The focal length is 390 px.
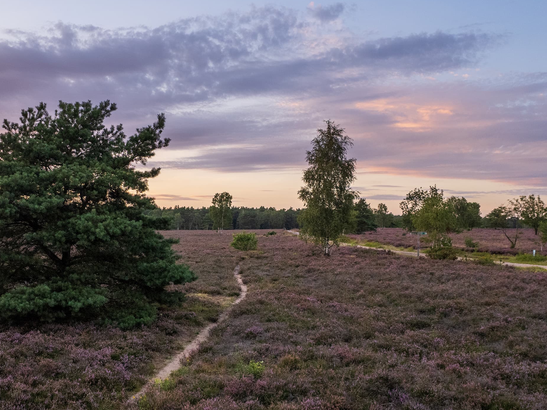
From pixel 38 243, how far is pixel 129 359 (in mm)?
6706

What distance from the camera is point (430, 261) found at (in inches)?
1418

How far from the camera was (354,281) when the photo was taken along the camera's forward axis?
91.1ft

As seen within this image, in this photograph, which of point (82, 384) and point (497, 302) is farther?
point (497, 302)

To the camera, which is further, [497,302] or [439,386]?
[497,302]

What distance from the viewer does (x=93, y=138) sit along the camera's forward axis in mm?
16821

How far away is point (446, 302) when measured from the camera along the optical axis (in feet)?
66.9

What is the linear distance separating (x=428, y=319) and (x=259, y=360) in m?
9.33

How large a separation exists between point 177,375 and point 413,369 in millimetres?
7078

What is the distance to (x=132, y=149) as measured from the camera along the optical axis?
17.4 meters

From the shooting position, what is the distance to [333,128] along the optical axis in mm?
44167

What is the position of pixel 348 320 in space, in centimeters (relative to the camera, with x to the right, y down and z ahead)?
(342, 540, 1835)

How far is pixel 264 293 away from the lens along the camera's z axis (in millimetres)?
23690

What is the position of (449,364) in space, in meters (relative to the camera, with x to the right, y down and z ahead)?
(5.44, 5.03, 12.64)

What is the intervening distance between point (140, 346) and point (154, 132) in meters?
9.67

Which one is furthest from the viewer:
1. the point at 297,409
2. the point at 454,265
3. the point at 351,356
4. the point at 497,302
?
the point at 454,265

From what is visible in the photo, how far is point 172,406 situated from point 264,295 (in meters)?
14.3

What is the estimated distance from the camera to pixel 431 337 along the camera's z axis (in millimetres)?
15793

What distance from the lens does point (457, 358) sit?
43.4ft

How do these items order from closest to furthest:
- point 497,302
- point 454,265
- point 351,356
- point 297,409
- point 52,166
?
1. point 297,409
2. point 351,356
3. point 52,166
4. point 497,302
5. point 454,265

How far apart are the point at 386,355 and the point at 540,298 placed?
1234cm

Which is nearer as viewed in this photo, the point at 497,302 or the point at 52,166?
the point at 52,166

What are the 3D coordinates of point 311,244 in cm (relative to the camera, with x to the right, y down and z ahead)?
(538, 603, 5844)
